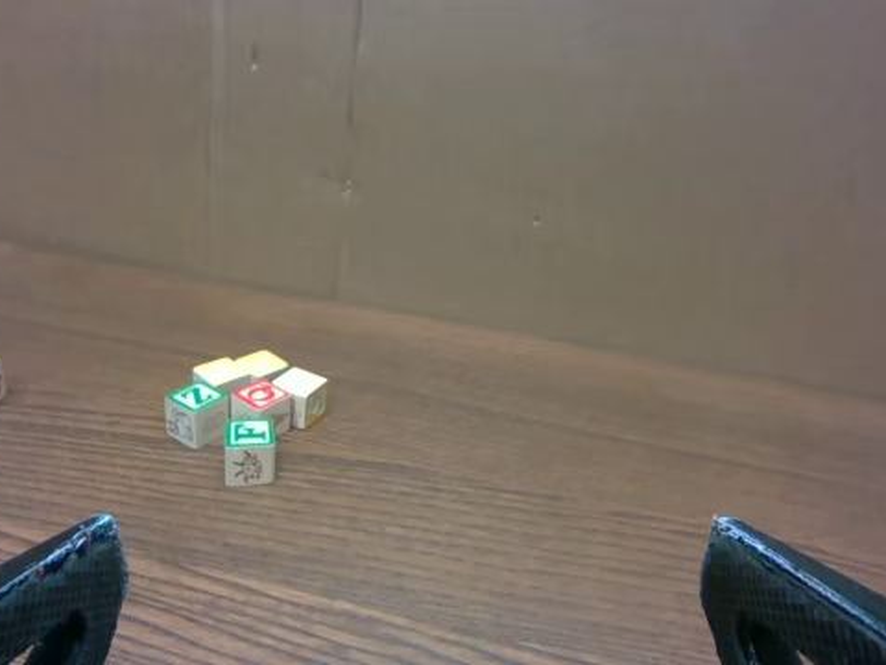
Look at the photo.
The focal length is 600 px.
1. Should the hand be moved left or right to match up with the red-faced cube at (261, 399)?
left
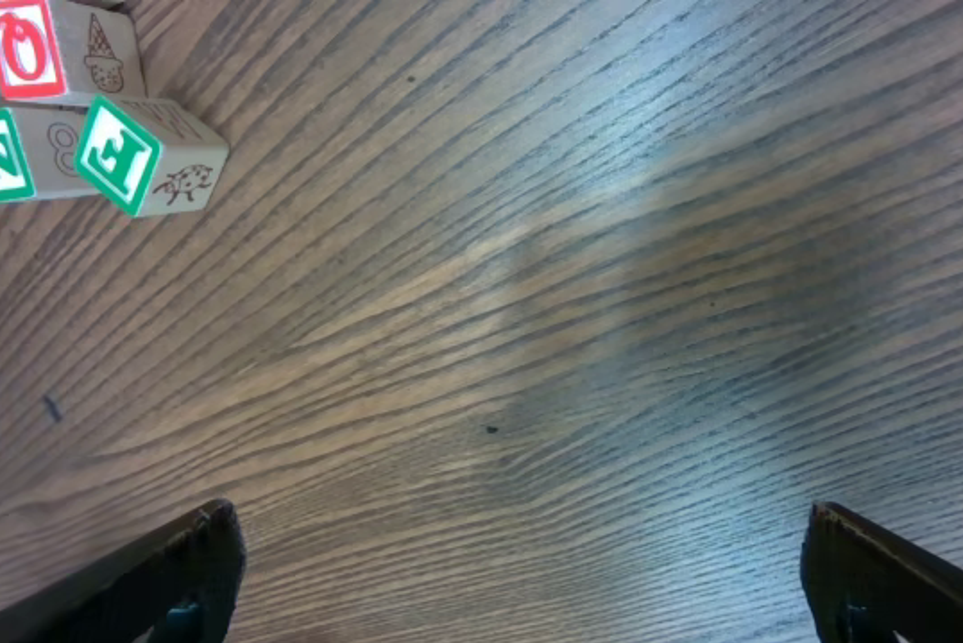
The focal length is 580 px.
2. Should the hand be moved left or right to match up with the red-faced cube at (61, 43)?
left
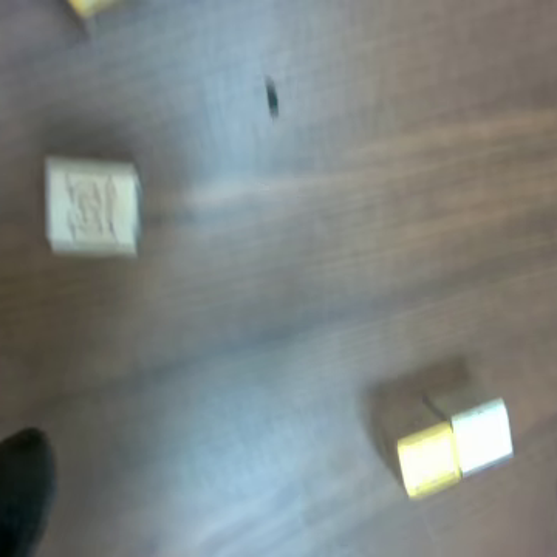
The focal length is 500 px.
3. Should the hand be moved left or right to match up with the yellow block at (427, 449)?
right
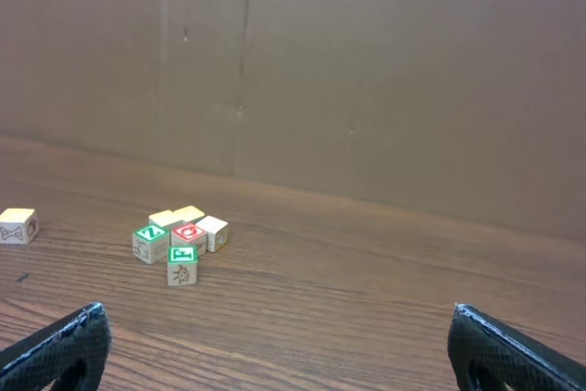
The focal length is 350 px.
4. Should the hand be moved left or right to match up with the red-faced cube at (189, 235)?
left
